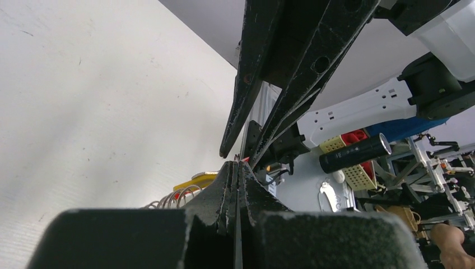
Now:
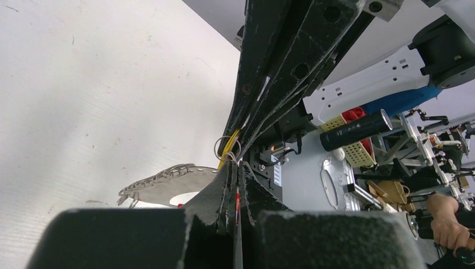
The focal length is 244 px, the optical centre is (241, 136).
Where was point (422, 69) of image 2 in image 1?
[409, 99]
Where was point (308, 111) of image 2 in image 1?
[301, 133]
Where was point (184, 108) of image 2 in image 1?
[180, 126]
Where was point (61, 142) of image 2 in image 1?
[59, 154]
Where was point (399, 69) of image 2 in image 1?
[388, 98]
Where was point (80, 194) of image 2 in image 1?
[71, 204]
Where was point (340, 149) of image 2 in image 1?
[340, 171]
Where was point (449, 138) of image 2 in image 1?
[461, 165]
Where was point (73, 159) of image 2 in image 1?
[68, 171]
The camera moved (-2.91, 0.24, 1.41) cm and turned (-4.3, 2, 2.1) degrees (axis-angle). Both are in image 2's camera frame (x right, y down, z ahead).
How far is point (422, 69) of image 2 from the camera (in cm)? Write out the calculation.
In image 1: (409, 99)
Lens distortion: small
Corrected for the turn = (409, 99) rotated by (4.3, -2, -2.1) degrees = (397, 75)
Disparity in x = 397 - 422 = -25 px
Pixels from centre = 397 - 241 = 156 px
Depth = (focal length × move right - pixels from centre × move ahead) / disparity = (244 × (-2.91) - 156 × 1.41) / (-25) = (-710.04 - 219.96) / (-25) = -930 / (-25) = 37.2 cm
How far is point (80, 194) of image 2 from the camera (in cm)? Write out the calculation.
In image 1: (71, 204)
Lens distortion: small
Corrected for the turn = (71, 204) rotated by (4.3, -2, -2.1) degrees = (64, 192)
Disparity in x = 64 - 80 = -16 px
Pixels from centre = 64 - 241 = -177 px
Depth = (focal length × move right - pixels from centre × move ahead) / disparity = (244 × (-2.91) - (-177) × 1.41) / (-16) = (-710.04 - (-249.57)) / (-16) = -460.47 / (-16) = 28.8 cm
